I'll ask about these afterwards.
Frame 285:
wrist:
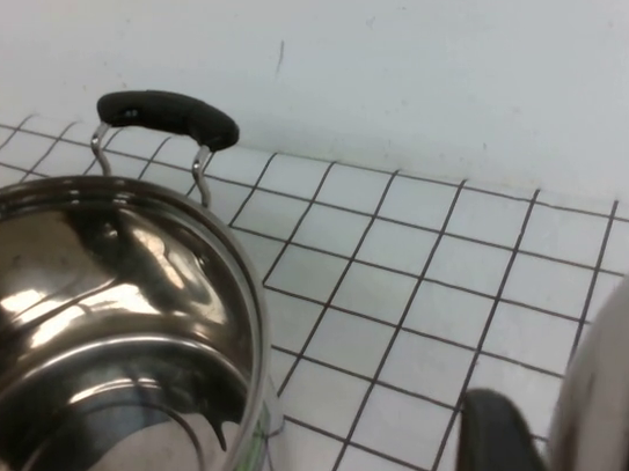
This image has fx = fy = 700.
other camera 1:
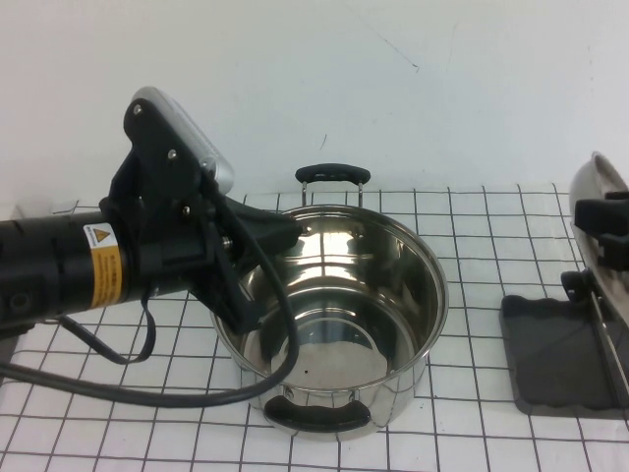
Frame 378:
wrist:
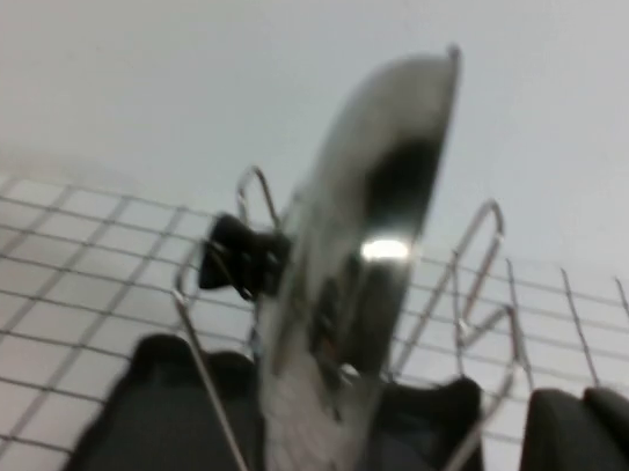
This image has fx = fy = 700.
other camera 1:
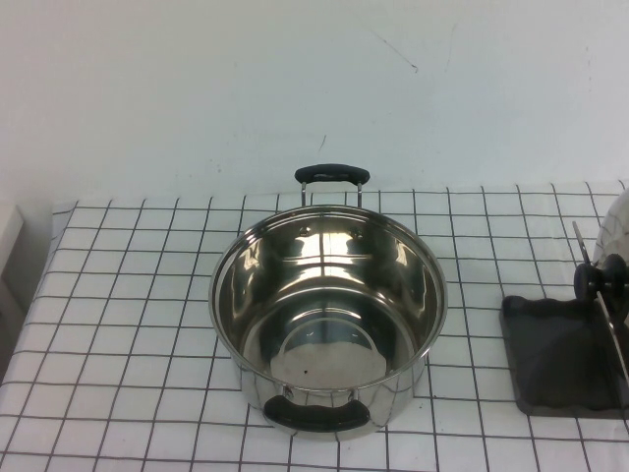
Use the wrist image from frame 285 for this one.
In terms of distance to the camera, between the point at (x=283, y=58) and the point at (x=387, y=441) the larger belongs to the point at (x=283, y=58).
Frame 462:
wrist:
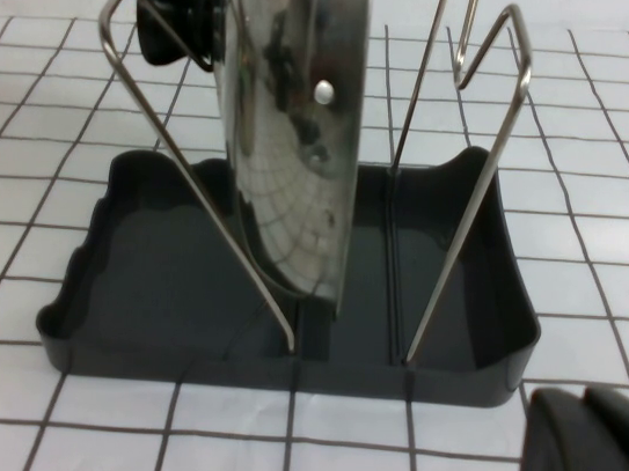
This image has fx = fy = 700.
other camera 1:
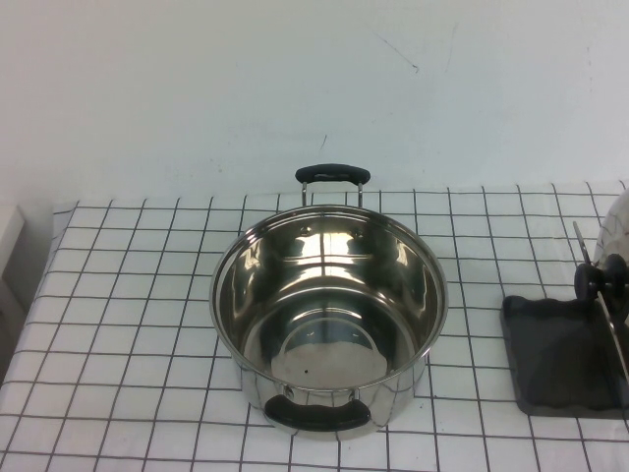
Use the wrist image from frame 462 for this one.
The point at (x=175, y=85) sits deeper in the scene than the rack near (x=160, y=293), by 16.6 centimetres.
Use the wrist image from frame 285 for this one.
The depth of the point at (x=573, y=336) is 41.3 centimetres.
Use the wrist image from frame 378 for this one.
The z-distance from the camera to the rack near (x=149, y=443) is 42.8 centimetres.
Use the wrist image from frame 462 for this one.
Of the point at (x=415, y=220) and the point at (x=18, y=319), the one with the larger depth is the point at (x=415, y=220).
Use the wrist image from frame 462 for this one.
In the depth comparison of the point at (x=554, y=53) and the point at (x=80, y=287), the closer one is the point at (x=80, y=287).
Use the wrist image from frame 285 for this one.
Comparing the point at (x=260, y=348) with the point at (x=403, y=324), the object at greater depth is the point at (x=403, y=324).
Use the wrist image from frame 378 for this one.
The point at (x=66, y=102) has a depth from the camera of 57.8 centimetres.
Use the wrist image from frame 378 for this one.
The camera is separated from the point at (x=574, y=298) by 66.9 centimetres.
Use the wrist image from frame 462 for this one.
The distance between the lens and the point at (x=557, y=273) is 43.1 centimetres.
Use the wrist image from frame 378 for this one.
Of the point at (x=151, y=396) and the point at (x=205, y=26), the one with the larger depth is the point at (x=205, y=26).
